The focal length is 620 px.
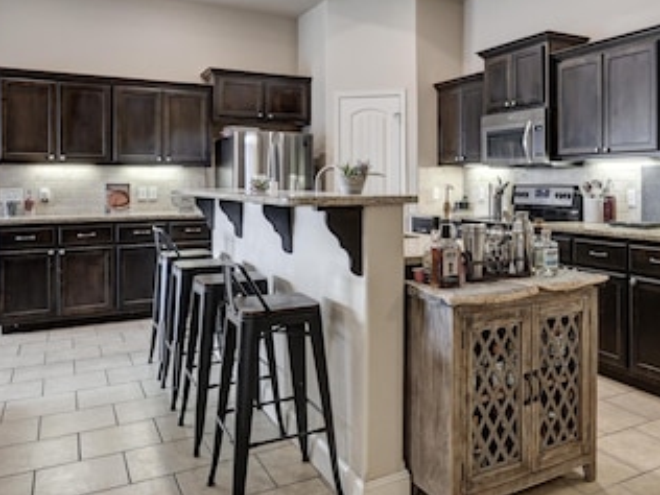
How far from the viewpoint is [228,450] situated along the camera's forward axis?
3203 mm

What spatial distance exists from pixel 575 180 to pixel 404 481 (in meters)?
3.23

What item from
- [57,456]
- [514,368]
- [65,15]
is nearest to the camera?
[514,368]

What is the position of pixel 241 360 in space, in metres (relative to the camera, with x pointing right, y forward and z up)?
(-0.32, 2.48, -0.42)

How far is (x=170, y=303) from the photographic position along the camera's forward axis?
4.15 meters

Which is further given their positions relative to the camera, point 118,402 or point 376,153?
point 376,153

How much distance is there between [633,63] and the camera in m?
3.88

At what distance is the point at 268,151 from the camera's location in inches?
239

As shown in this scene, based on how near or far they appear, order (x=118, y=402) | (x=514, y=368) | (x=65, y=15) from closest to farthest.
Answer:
(x=514, y=368)
(x=118, y=402)
(x=65, y=15)

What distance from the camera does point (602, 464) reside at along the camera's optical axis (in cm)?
280

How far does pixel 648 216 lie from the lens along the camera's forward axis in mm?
4231

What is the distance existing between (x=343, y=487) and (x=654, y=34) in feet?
10.8

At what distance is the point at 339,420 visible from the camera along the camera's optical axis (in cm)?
272

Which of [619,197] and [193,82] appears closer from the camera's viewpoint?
[619,197]

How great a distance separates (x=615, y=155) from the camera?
4085mm

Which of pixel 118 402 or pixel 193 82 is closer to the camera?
pixel 118 402

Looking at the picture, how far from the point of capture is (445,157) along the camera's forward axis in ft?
19.7

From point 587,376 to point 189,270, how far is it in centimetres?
235

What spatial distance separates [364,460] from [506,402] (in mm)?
598

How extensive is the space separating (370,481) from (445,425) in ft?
1.35

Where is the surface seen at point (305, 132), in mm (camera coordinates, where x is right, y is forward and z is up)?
(-235, 6729, 1256)

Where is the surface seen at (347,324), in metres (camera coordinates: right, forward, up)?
(0.09, 2.59, -0.31)

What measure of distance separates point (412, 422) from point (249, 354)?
2.31 feet
